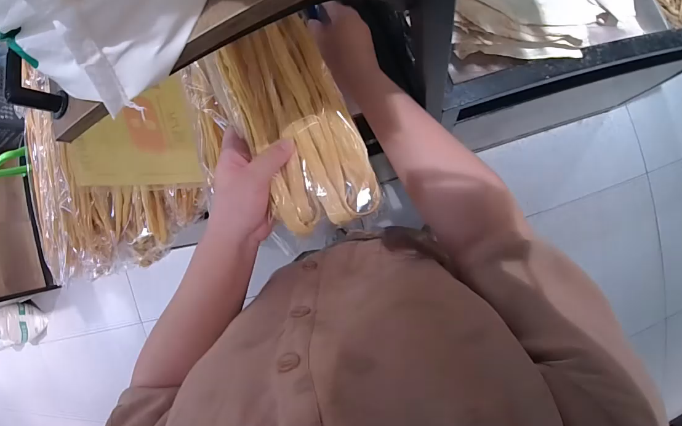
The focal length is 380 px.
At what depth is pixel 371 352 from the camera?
222 millimetres

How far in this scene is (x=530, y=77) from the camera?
1.477 feet

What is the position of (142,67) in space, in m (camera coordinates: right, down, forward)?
(-0.087, -0.069, 0.146)

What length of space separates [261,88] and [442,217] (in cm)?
21.8

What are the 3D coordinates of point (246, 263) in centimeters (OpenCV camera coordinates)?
(-9.3, 5.0, 36.2)

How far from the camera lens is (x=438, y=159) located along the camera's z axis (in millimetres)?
351

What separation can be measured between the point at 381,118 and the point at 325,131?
2.73 inches

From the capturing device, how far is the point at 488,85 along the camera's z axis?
463mm

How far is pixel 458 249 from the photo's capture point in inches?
13.83

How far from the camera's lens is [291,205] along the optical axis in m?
0.36

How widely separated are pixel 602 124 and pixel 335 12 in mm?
1276

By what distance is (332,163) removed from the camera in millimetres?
357

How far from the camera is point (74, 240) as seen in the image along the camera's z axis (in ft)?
1.53

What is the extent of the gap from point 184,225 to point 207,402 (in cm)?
30.7

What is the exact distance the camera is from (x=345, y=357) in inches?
8.83

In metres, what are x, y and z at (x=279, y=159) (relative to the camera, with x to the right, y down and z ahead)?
(-0.057, -0.050, 0.351)

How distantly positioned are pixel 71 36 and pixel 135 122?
156 mm

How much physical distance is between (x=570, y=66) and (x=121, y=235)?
2.288 ft
